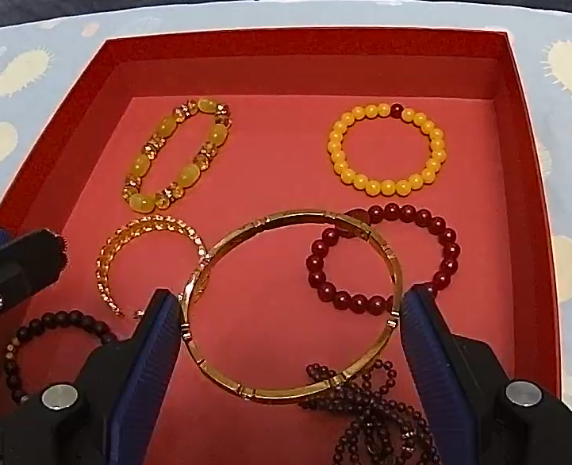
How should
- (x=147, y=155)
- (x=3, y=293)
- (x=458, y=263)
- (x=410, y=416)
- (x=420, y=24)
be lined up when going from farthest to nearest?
(x=420, y=24)
(x=147, y=155)
(x=458, y=263)
(x=410, y=416)
(x=3, y=293)

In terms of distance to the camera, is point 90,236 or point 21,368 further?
point 90,236

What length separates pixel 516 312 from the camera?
187mm

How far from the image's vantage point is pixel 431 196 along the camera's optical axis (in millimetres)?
234

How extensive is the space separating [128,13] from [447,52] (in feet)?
0.96

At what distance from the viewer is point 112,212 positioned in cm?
26.2

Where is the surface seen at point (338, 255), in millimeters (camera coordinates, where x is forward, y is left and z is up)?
(226, -24, -11)

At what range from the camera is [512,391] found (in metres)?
0.08

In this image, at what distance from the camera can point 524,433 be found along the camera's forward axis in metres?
0.07

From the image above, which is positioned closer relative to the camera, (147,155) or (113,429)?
(113,429)

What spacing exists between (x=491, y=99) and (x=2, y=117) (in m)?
0.36

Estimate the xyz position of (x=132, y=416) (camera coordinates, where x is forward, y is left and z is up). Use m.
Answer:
(0.083, 0.028, -0.035)

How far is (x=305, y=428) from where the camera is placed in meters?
0.18

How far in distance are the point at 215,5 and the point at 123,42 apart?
0.423 ft

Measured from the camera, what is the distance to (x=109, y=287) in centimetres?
23.5

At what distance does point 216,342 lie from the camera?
0.693ft

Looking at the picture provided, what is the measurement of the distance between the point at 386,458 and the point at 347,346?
0.05m
